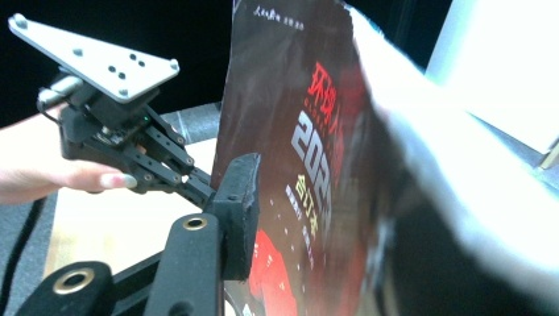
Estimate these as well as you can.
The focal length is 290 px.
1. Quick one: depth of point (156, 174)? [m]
approximately 0.223 m
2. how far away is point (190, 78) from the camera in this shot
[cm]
approximately 141.2 cm
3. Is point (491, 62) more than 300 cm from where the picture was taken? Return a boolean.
false
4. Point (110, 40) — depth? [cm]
approximately 114.6 cm
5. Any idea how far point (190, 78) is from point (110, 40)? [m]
approximately 0.370 m
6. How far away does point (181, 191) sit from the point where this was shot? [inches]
approximately 9.5 in
